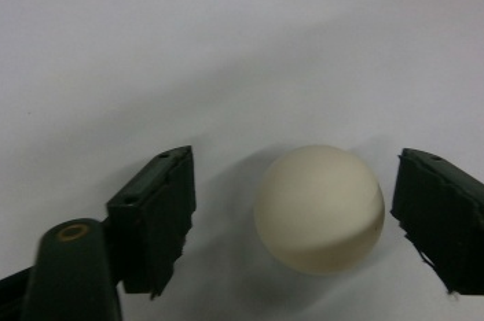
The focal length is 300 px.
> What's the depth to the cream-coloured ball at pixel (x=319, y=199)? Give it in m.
0.077 metres
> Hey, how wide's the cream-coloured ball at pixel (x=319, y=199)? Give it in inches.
1.4 inches
